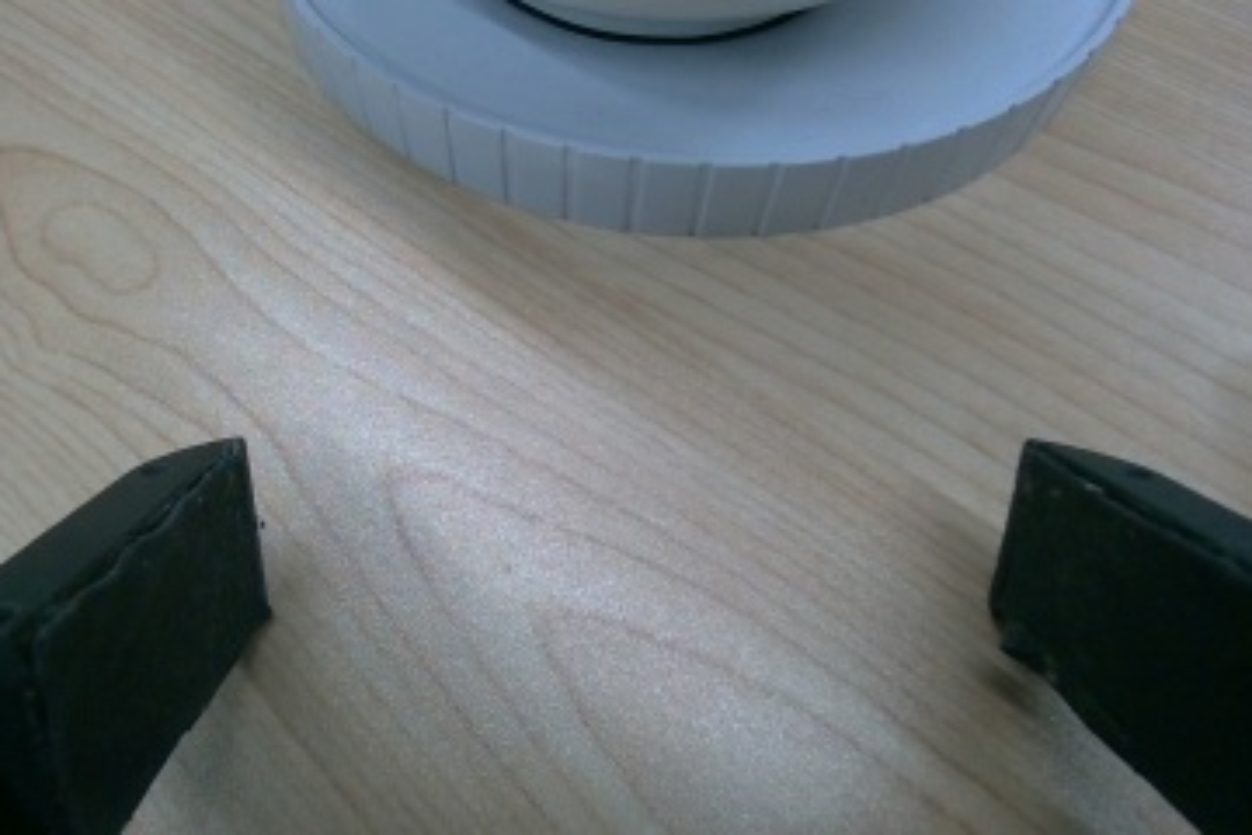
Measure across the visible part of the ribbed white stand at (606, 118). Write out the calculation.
Physical size ≈ 11.6 cm
Opposite edges: (352, 118), (1045, 118)
Size in pixels = 1045 − 352 = 693 px
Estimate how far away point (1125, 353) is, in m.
0.112
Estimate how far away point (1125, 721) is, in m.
0.069
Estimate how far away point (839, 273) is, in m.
0.118
